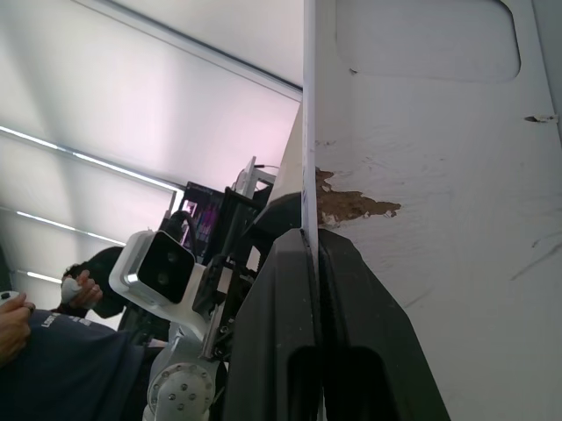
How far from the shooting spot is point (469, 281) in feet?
0.390

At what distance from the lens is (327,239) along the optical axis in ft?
0.267

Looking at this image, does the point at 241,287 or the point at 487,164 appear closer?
the point at 487,164

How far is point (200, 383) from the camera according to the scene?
0.295 metres

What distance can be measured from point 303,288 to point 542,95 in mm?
156

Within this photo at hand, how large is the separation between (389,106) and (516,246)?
0.071m

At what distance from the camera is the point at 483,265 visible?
0.399 ft

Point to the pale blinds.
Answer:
[132, 104]

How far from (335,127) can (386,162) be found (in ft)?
0.077

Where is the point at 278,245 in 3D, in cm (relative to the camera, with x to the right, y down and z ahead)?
(0.0, 0.8, 8.1)

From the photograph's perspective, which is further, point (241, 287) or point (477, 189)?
point (241, 287)

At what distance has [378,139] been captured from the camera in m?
0.134

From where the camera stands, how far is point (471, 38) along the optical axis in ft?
0.516

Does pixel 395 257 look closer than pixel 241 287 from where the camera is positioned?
Yes

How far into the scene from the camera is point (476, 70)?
0.500 ft

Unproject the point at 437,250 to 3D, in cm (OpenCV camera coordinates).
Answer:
(5.6, 1.4, 12.1)

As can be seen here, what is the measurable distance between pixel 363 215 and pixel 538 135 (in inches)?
3.55

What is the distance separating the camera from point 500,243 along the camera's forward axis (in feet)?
0.412
